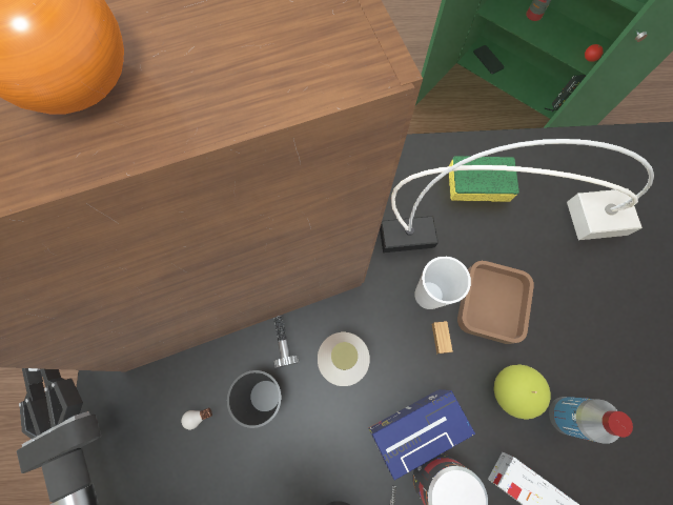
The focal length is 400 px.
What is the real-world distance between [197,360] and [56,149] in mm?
498

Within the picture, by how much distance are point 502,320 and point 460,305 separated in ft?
0.234

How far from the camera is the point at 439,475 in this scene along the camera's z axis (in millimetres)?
497

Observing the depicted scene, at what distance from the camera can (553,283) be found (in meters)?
0.682

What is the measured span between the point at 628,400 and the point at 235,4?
751mm

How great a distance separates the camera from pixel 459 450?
603 mm

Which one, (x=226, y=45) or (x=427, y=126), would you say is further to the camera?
(x=427, y=126)

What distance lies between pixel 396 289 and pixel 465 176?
0.772 feet

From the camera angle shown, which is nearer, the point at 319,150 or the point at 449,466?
the point at 319,150

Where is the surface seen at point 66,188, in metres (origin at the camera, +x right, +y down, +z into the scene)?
(-0.135, -0.032, 0.200)

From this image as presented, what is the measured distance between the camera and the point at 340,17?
9.19 inches

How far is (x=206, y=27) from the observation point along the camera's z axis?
0.231 metres

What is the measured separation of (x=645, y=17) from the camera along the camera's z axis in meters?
1.024

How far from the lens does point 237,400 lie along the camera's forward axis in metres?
0.565

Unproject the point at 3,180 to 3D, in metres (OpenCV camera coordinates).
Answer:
(-0.168, -0.036, 0.201)

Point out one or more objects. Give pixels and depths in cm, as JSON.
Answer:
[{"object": "cup", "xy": [253, 399], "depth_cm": 62.1}, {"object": "block", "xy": [442, 337], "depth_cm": 63.8}, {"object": "bottle", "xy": [589, 419], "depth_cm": 52.9}, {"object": "box", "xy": [421, 431], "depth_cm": 54.3}]

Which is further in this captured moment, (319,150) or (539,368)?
(539,368)

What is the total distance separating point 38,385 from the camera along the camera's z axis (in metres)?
0.554
